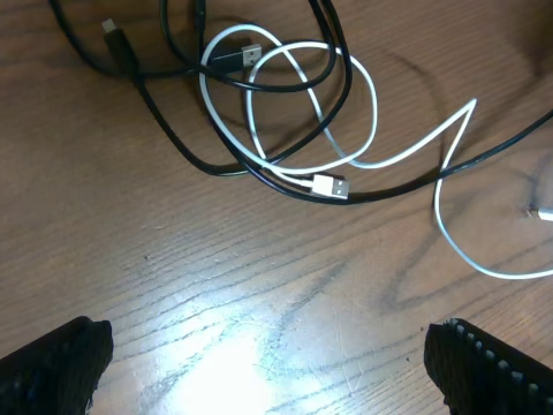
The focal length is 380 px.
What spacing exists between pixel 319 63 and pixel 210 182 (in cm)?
10.8

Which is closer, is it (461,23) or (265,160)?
(265,160)

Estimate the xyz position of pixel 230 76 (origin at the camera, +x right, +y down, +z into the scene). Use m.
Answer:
(-0.029, -0.083, 0.236)

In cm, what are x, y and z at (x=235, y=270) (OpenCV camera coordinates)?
(-2.7, 4.1, 24.5)

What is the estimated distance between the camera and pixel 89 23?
21.4 centimetres

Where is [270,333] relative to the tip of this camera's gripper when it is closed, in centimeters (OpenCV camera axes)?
(-0.2, 5.2, 15.9)

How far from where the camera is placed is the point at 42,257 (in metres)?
0.22

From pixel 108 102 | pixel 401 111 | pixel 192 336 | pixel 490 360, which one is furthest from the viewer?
pixel 401 111

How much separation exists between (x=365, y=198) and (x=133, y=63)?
0.569 ft

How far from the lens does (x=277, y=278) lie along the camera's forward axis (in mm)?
253

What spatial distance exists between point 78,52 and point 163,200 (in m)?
0.10

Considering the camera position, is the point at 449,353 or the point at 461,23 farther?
the point at 461,23

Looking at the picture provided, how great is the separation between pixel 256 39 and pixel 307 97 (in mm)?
49

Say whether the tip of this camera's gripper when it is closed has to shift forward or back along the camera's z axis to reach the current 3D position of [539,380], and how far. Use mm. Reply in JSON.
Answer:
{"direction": "back", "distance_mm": 31}

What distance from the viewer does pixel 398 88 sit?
26.5 centimetres

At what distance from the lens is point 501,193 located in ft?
0.96

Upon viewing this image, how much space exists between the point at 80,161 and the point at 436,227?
0.809 feet

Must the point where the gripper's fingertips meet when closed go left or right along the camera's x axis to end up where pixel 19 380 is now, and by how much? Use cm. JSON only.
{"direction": "left", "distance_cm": 4.3}

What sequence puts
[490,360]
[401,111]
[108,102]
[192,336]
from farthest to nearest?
[401,111] > [192,336] > [108,102] > [490,360]

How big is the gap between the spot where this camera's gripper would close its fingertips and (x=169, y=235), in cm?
15.3

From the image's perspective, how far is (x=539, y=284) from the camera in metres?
0.31

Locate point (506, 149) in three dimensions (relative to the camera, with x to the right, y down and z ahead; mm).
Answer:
(178, -45, 291)

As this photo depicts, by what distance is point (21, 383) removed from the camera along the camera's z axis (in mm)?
65

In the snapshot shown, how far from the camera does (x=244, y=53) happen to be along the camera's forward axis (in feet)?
0.75

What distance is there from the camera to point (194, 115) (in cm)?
23.2

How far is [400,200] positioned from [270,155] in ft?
0.33

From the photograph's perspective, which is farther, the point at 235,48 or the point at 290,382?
the point at 290,382
